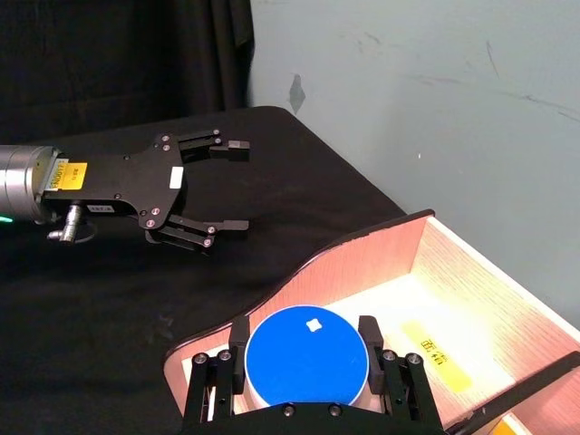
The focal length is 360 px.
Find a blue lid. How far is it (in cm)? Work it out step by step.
Pixel: (306, 355)
Opposite edges: (245, 355), (367, 354)
Apparent size = sqrt((367 - 245)**2 + (355 - 354)**2) = 122 px
Actual size ~ 4.7 cm
Depth = focal length * actual size / apparent size = 360 * 4.7 / 122 = 13.9 cm
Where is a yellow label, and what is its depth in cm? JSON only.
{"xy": [454, 376], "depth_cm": 20.5}
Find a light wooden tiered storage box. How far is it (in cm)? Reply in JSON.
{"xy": [444, 305], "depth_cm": 24.0}
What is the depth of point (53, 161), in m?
0.265
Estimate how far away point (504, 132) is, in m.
0.319
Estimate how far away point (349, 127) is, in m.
0.548
